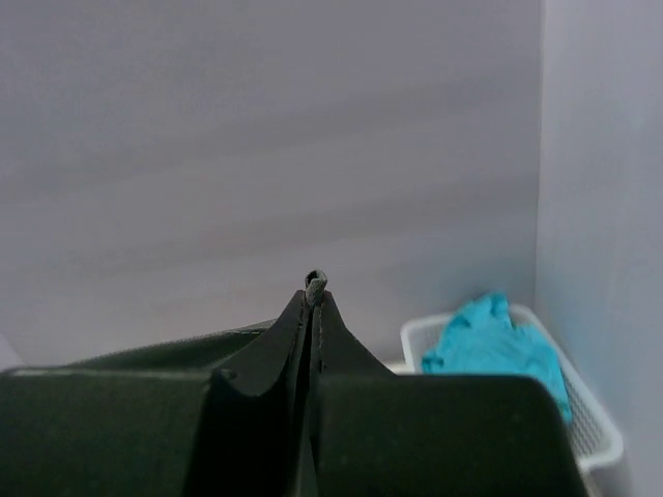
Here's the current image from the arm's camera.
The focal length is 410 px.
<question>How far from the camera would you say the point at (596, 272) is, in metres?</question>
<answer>Approximately 0.563 m.</answer>
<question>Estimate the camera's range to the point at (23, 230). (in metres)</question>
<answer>It's about 0.799 m away.</answer>
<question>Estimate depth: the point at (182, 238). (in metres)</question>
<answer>Estimated at 0.795 m.</answer>
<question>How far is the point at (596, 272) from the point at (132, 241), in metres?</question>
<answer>Around 0.807 m, point to point.</answer>
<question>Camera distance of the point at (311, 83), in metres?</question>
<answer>Around 0.642 m.</answer>
